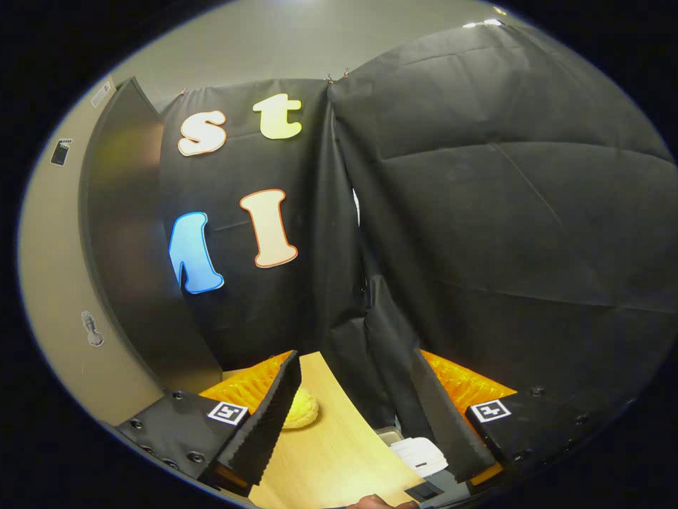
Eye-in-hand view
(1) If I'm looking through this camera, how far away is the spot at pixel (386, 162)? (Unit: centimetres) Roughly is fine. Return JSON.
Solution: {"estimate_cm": 59}
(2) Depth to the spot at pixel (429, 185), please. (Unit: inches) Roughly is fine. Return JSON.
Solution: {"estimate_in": 20}
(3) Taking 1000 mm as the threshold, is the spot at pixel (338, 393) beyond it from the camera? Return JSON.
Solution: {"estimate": false}
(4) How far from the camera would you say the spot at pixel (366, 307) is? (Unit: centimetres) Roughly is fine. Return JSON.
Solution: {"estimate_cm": 80}
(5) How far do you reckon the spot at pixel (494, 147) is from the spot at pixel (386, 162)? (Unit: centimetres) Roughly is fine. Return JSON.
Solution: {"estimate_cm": 31}
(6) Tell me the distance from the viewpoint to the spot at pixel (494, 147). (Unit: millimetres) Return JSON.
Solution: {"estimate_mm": 345}
